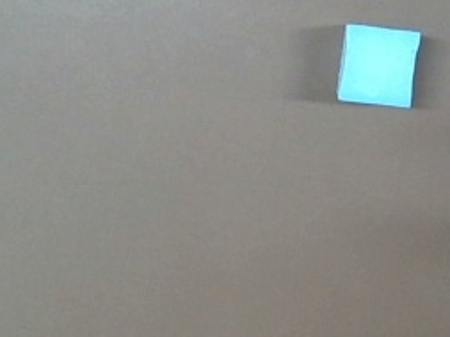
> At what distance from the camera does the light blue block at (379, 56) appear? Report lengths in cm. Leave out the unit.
56.5
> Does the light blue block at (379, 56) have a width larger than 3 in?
no
